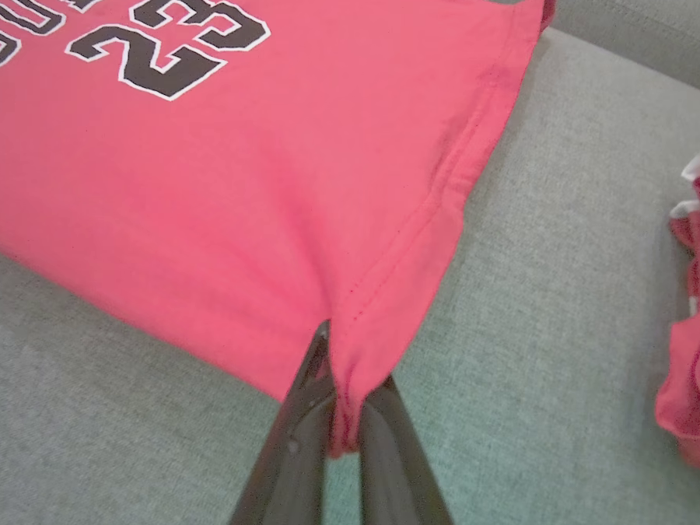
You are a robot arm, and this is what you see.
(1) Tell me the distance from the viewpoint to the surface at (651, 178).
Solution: 21.7 cm.
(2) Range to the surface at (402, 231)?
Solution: 14.8 cm.
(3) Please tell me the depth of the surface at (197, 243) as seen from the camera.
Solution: 14.7 cm.
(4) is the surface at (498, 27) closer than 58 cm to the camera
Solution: Yes.
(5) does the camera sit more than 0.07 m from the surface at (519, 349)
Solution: Yes.
